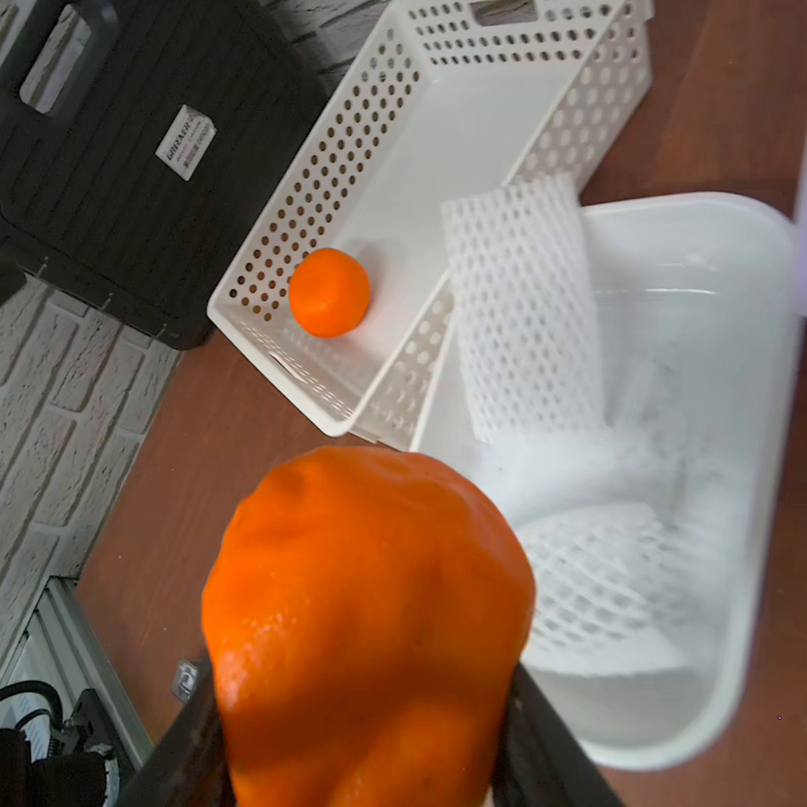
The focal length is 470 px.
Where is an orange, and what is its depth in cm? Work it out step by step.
Pixel: (370, 597)
Edges: (206, 642), (524, 642)
Size in pixels = 524 - 206 = 318 px
Physical size ~ 5.4 cm
Depth = focal length * physical size / size in pixels = 470 * 5.4 / 318 = 8.0 cm
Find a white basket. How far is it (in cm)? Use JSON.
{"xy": [463, 106], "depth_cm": 44.7}
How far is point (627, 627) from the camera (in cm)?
21.1
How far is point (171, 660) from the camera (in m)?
0.45
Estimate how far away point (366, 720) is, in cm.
7.5
